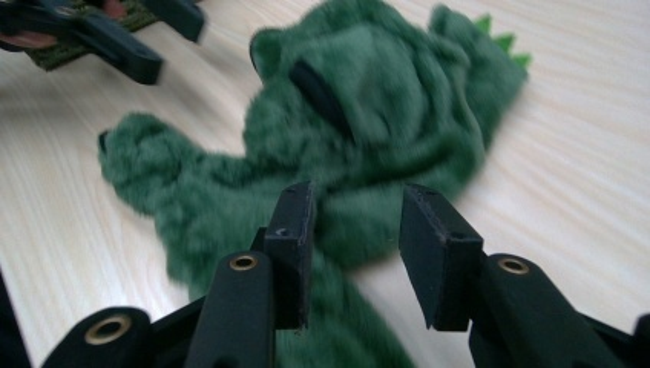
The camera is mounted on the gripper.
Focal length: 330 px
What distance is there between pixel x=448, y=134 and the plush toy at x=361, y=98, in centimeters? Roughly 5.1cm in a straight line.
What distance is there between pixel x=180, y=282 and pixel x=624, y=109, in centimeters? Roughly 28.9cm in a straight line.
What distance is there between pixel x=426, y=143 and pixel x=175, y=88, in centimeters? Roughly 21.0cm in a straight line.
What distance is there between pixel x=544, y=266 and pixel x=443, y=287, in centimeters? Roughly 12.3cm in a straight line.
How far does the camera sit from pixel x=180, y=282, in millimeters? I'd say 175mm.
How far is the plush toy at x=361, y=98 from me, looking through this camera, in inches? Roughly 6.5in from the viewpoint.
